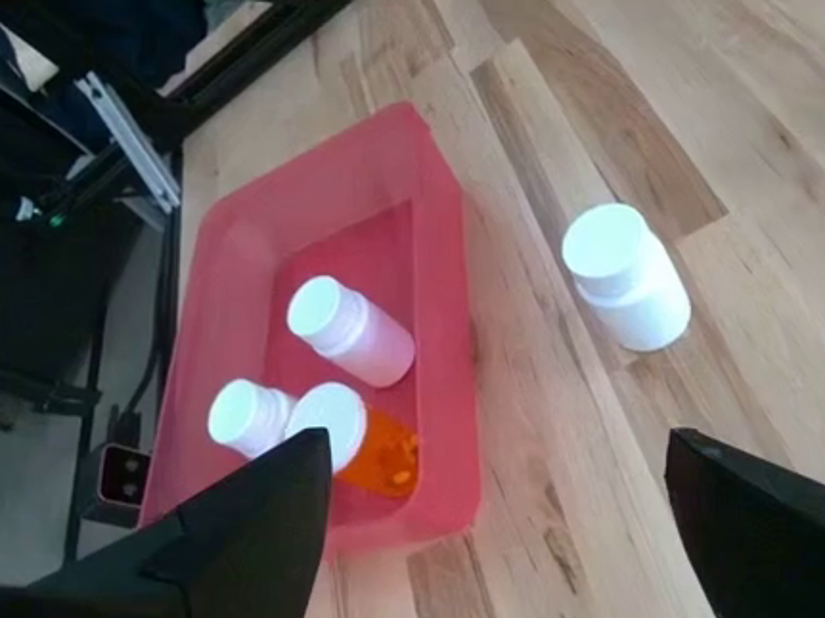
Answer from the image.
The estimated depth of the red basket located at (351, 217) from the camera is 45 cm.
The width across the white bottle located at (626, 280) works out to 4 cm.
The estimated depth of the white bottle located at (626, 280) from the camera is 25 cm.
